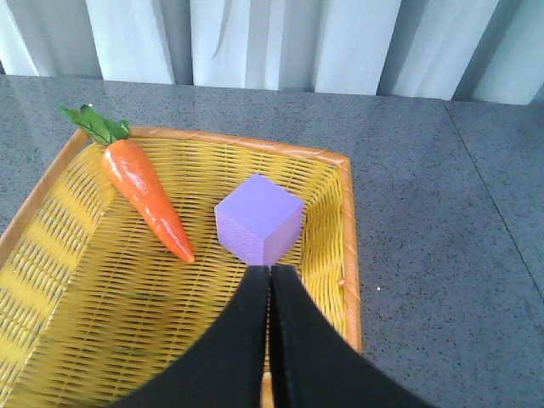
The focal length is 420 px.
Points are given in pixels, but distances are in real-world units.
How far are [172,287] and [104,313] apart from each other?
0.203ft

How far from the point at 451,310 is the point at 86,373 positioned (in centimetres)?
33.4

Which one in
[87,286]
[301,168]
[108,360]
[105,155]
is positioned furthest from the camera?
[301,168]

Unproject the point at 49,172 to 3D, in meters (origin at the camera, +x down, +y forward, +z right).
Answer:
(-0.019, 0.387, -0.202)

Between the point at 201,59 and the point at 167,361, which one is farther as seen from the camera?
the point at 201,59

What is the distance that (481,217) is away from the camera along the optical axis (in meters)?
0.50

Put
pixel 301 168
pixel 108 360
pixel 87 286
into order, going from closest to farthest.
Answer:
pixel 108 360 → pixel 87 286 → pixel 301 168

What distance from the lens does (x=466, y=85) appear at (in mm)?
669

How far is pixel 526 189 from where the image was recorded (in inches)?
21.10

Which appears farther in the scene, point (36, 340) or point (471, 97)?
point (471, 97)

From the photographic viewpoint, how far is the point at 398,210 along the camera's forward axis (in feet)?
1.62

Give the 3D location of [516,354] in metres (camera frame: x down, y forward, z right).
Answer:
(0.147, 0.388, 0.227)

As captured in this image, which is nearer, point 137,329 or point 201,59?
point 137,329

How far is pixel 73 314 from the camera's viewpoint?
1.203 ft

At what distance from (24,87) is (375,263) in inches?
20.70

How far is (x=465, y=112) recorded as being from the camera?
2.092 ft

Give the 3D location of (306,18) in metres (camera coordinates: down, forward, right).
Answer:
(-0.237, 0.567, 0.050)

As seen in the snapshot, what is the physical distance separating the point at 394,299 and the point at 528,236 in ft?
0.64

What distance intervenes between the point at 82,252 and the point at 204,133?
0.554 ft

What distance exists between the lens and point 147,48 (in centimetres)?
57.3

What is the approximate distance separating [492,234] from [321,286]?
23.6cm

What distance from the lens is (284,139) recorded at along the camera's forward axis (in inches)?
22.10

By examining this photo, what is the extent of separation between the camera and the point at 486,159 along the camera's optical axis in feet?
1.87
